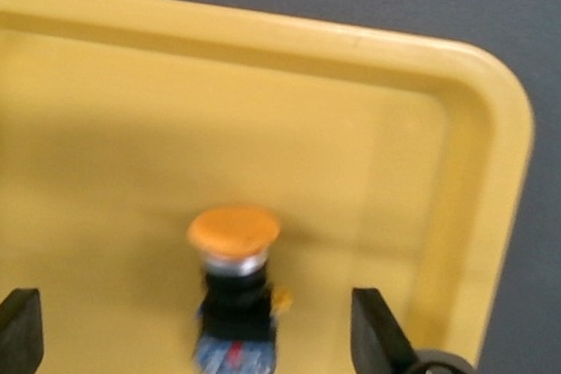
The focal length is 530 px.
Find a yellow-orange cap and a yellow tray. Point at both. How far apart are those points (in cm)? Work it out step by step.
Yellow-orange cap: pixel (227, 231), depth ≈ 22.5 cm
Yellow tray: pixel (67, 122), depth ≈ 24.8 cm
Difference in the image plane ≈ 8.8 cm
Depth difference = 24.8 − 22.5 = 2.3 cm
Straight-line distance = √(difference in the image plane² + depth difference²) = √(8.8² + 2.3²) = 9.1 cm
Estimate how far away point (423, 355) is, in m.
0.233
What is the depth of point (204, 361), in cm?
23.1
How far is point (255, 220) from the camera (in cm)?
23.5
